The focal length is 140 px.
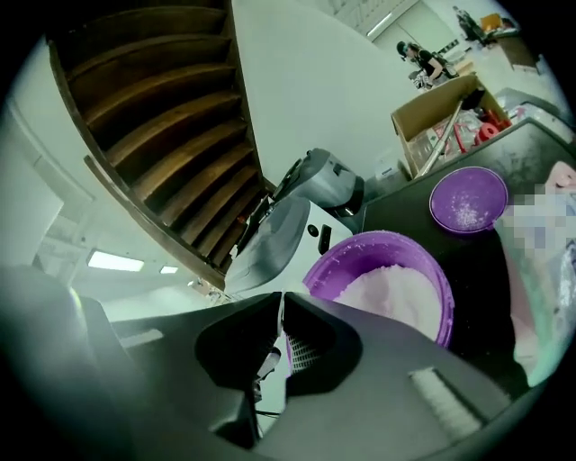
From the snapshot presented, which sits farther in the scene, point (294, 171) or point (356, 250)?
point (294, 171)

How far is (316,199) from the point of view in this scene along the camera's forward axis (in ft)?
3.014

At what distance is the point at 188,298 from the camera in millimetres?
3051

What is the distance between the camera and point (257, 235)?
18.66 inches

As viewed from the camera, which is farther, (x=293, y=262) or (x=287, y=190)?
(x=287, y=190)

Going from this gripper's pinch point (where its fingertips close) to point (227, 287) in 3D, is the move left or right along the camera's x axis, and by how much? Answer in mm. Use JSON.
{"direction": "left", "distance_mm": 283}

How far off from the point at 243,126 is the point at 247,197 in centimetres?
84.1

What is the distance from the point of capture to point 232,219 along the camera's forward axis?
1541 millimetres

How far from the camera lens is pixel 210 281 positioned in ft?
4.095

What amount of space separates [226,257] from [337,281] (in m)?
1.646

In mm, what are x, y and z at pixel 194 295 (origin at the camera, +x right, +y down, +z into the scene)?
(-2580, 1937, 3159)

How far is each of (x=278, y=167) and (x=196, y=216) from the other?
3.426ft

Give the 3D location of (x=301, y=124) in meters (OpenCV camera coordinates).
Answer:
(0.133, -0.946, 1.081)

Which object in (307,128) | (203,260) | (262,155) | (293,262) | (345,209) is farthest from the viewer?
(262,155)

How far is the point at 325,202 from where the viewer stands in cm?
90.8

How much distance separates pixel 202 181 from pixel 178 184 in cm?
20.2

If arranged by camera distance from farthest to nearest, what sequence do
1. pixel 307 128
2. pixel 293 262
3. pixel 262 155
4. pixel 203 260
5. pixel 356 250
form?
pixel 262 155 → pixel 203 260 → pixel 307 128 → pixel 293 262 → pixel 356 250

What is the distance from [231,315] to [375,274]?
0.605ft

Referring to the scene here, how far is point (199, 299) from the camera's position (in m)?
3.169

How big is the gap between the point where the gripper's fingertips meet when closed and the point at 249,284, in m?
0.362

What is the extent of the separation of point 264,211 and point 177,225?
949mm

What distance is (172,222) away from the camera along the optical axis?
0.859 meters

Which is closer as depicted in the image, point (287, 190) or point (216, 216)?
point (287, 190)

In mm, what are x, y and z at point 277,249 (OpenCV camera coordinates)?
(-27, 70, 409)

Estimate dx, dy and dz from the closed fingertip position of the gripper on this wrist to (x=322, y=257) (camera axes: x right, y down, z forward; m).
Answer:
(0.057, -0.010, 0.075)

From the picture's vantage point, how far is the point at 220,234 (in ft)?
4.687

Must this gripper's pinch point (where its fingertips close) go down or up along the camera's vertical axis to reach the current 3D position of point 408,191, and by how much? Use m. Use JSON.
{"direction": "up", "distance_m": 0.150}
